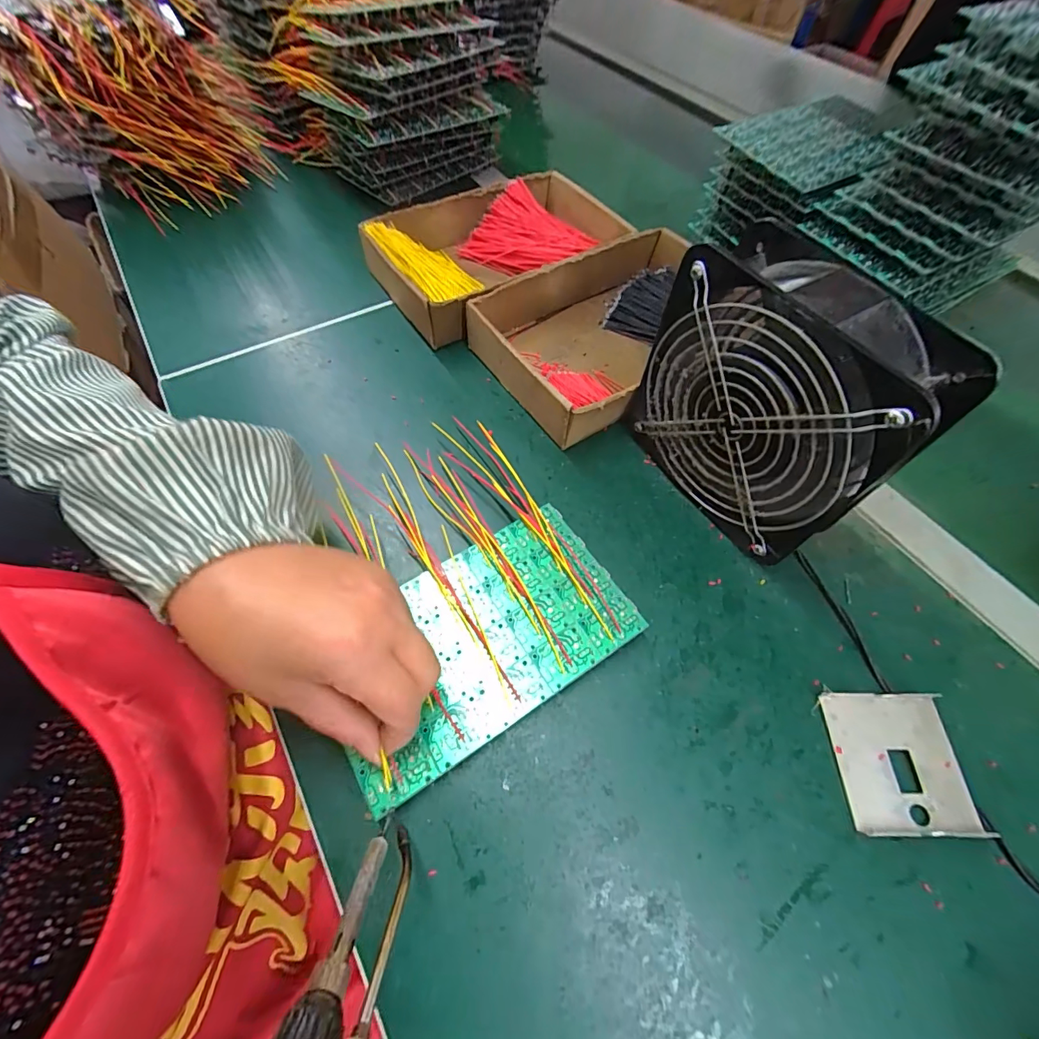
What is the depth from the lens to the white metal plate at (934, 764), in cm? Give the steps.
Edges: (820, 695), (995, 837)
Actual span parallel to the image plane ≈ 12.4 cm
Span in the image = √((995 - 820)² + (837 - 695)²) = 225 px
Focal length ≈ 460 px
Depth = focal length · actual span / span in the image = 460 · 12.4 / 225 = 25.4 cm
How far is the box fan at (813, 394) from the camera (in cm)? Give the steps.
Edges: (678, 491), (884, 285)
Actual span parallel to the image plane ≈ 18.2 cm
Span in the image = √((884 - 678)² + (491 - 285)²) = 291 px
Depth = focal length · actual span / span in the image = 460 · 18.2 / 291 = 28.8 cm
